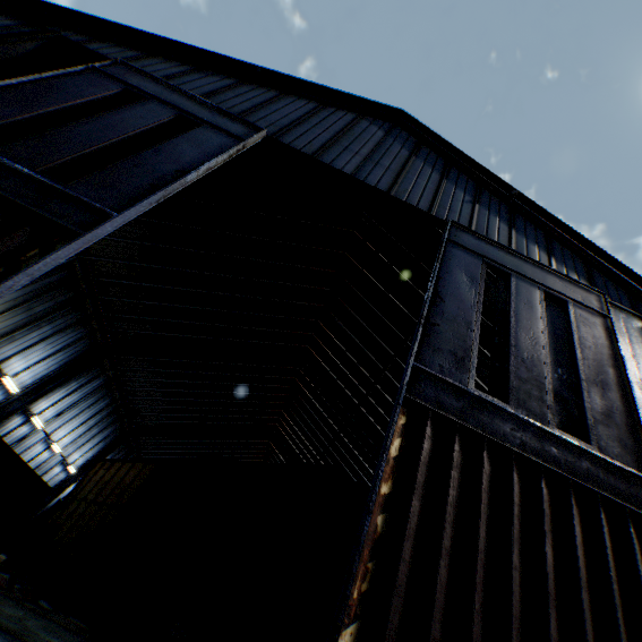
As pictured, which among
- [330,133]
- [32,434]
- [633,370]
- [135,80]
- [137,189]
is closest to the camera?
[137,189]

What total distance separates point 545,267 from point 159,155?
392 inches

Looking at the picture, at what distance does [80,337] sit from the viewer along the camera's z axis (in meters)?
21.8

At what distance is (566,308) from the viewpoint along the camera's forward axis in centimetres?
864

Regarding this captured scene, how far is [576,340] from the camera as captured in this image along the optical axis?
784 centimetres

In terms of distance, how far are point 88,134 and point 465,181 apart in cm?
1089

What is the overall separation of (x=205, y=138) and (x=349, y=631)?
9911mm

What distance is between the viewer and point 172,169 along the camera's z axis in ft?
26.0

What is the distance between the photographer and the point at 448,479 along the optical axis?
4.94 m

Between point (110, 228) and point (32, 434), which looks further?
point (32, 434)

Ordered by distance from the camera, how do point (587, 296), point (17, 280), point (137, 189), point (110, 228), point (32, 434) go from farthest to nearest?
point (32, 434) > point (587, 296) > point (137, 189) > point (110, 228) > point (17, 280)

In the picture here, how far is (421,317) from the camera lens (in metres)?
6.94

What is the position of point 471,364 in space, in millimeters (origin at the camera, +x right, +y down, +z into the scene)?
(2776, 791, 6503)

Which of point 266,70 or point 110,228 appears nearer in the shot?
point 110,228

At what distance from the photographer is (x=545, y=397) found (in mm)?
6449

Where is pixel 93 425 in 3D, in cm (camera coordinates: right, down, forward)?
(-1718, 795, 2822)

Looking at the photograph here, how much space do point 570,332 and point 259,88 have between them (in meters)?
12.1

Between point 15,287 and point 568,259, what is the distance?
13056 millimetres

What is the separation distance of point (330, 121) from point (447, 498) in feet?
39.4

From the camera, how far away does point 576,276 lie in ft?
33.2

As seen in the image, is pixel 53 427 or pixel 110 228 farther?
pixel 53 427

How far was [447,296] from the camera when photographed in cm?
763

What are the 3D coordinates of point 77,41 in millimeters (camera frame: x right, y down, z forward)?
(-7084, -8184, 11028)
